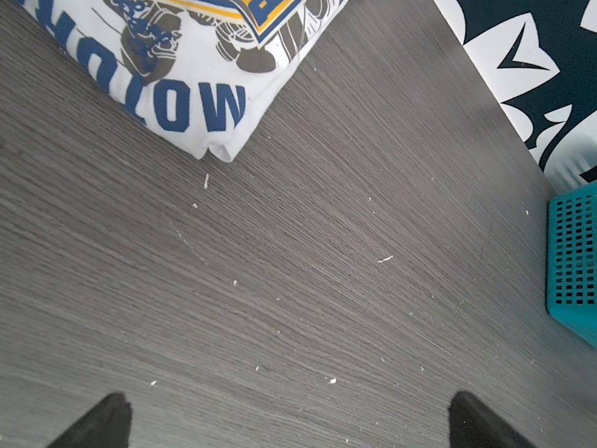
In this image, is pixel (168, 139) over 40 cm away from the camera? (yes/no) no
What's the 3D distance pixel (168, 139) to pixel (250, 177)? 6.8 cm
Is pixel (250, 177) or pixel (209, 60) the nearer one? pixel (209, 60)
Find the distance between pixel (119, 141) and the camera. 19.0 cm
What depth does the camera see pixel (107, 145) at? 18.6 cm
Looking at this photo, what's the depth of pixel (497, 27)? 48.5 cm
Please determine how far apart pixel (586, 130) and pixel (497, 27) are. 24.2 cm
